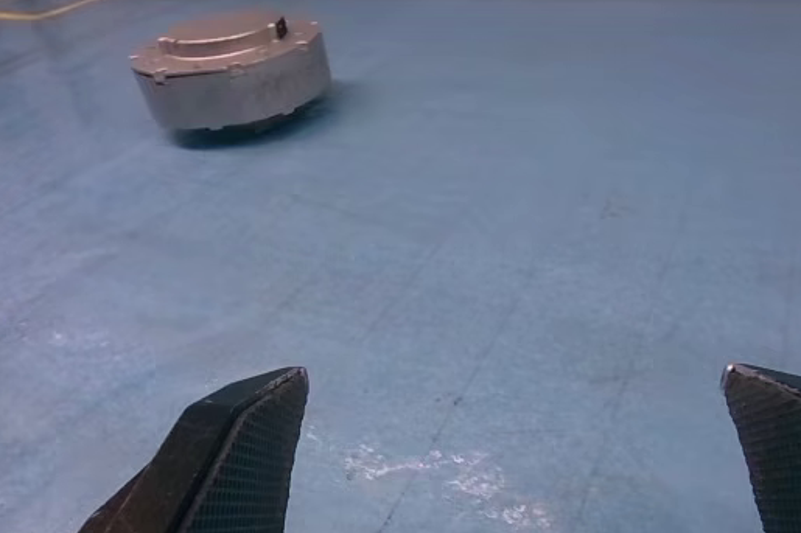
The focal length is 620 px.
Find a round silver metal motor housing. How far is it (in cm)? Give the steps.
Location: (238, 69)
Opposite edges: (140, 85), (325, 55)
Size in the image = √((325 - 140)² + (85 - 55)²) = 187 px
Real size ≈ 9.3 cm
Depth = focal length × real size / size in the image = 620 × 9.3 / 187 = 30.8 cm
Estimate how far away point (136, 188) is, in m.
0.288
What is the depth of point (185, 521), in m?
0.062
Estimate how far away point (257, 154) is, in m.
0.306
